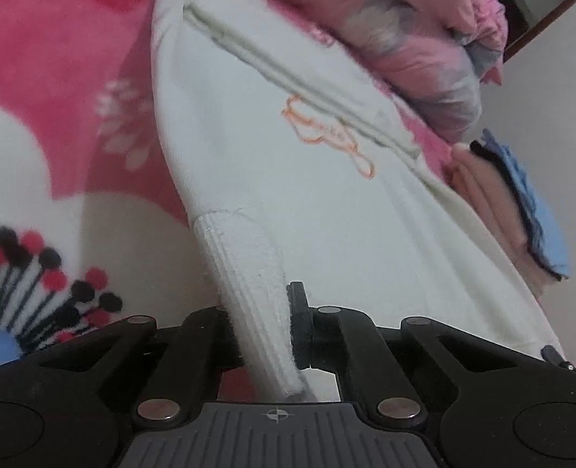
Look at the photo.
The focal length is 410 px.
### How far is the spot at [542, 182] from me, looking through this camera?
~153.9 cm.

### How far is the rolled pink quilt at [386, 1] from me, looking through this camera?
~67.6 cm.

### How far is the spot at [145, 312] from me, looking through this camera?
~16.9 cm.

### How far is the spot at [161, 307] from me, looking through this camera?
~17.6 cm.

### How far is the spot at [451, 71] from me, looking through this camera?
~83.2 cm.

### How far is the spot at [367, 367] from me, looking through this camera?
~7.8 cm.

